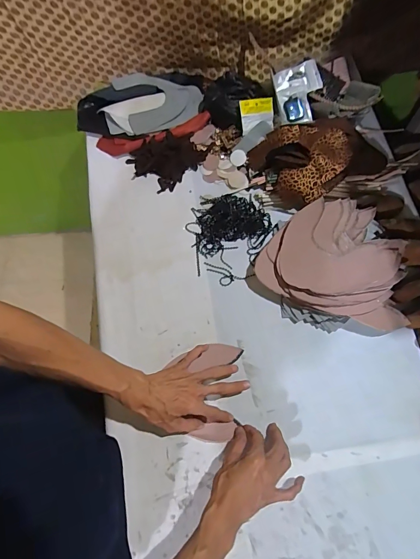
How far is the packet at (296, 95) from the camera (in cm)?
76.6
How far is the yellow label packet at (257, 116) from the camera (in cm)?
74.0
